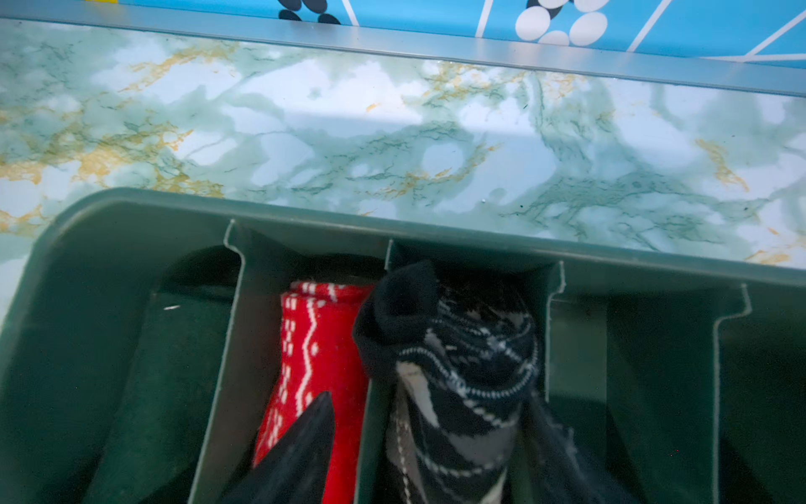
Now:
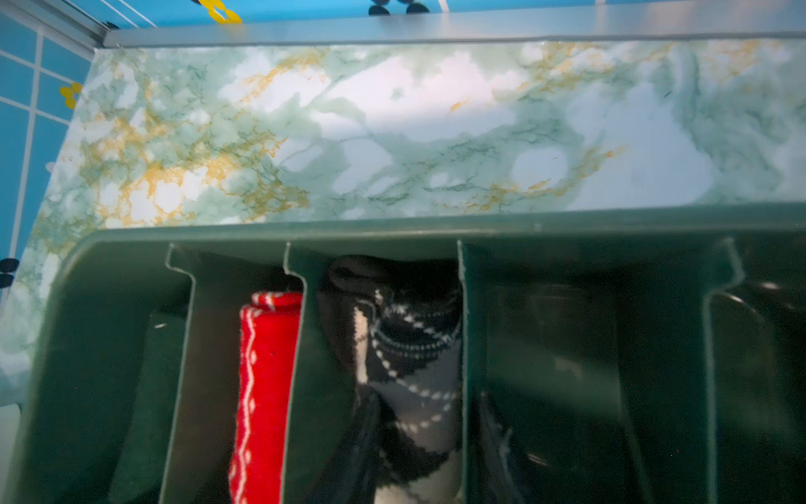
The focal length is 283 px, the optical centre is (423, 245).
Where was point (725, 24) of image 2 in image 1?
[557, 61]
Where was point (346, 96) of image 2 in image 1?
[260, 92]
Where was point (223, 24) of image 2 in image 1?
[90, 3]
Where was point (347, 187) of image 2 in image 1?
[268, 179]
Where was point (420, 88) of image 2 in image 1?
[337, 89]
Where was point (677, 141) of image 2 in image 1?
[533, 139]
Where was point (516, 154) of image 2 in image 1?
[424, 148]
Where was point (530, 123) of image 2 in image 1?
[432, 124]
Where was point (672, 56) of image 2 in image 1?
[526, 80]
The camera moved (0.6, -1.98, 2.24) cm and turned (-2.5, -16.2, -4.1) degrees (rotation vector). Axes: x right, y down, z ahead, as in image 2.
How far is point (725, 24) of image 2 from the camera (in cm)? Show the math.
In image 1: (557, 61)
Lens distortion: small, but non-square pixels can throw off triangulation
Depth by eye ≈ 15.3 cm
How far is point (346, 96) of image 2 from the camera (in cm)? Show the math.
In image 1: (260, 92)
Lens distortion: small, but non-square pixels can throw off triangulation
Depth by eye ≈ 20.0 cm
